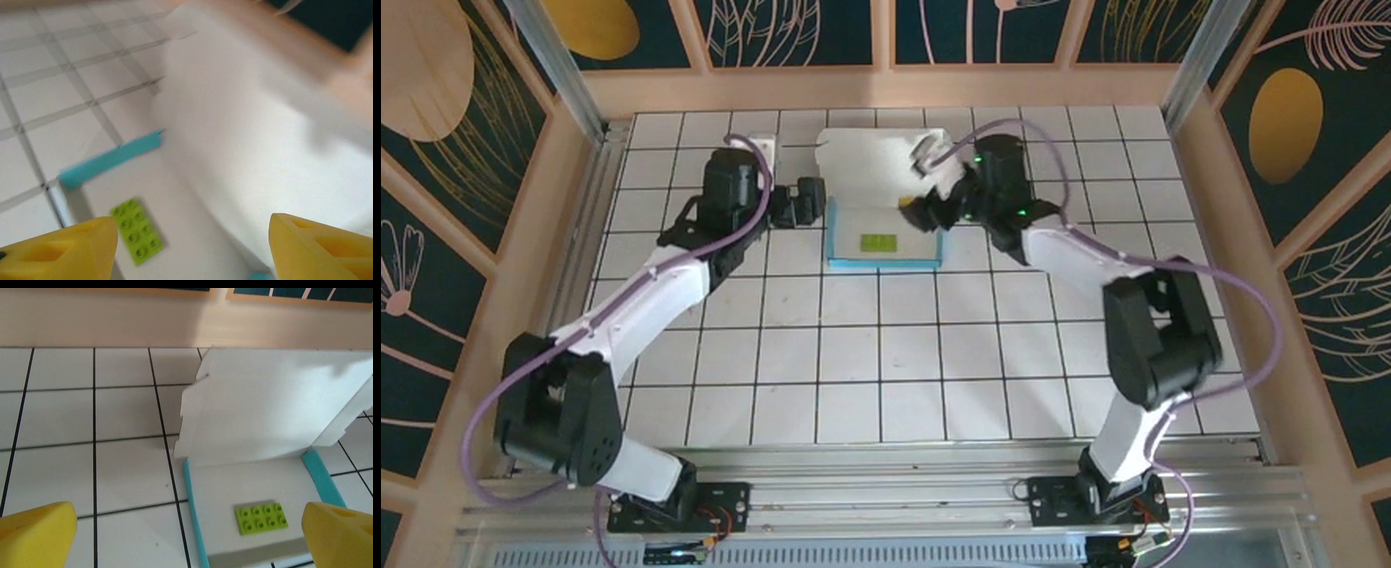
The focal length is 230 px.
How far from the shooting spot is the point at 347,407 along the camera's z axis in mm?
285

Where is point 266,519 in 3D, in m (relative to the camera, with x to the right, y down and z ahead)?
(0.104, 0.116, 0.293)

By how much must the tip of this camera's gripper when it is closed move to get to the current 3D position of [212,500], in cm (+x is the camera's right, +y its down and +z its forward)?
(3.4, 6.0, 21.1)

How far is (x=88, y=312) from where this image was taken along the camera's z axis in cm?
36.7

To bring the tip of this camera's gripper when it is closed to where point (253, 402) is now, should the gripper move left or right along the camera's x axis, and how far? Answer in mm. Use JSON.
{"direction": "right", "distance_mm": 71}

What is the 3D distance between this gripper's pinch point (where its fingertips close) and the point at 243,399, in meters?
0.171

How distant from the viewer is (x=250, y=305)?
1.363 ft

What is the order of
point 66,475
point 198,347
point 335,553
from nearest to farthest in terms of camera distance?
point 335,553 < point 66,475 < point 198,347

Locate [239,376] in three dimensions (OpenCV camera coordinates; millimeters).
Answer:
(50, -50, 215)

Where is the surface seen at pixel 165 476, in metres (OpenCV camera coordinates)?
(-0.027, 0.063, 0.313)

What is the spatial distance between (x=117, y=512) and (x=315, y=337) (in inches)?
21.17

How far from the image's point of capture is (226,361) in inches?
7.88

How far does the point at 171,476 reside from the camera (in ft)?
1.031

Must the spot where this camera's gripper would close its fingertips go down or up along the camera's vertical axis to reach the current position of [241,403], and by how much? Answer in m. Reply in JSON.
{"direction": "up", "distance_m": 0.061}

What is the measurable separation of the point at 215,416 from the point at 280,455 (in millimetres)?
162

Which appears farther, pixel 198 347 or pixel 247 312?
pixel 198 347

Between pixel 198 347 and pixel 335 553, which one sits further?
pixel 198 347

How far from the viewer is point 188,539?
0.275 meters

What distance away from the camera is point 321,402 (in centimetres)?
27.0

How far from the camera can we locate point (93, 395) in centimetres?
36.5

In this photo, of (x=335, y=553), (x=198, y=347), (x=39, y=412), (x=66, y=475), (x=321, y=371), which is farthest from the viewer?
(x=198, y=347)

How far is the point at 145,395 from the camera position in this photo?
1.254 feet

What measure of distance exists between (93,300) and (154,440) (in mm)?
236

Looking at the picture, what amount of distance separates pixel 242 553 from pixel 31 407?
35.0 centimetres

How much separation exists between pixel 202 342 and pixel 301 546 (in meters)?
0.383
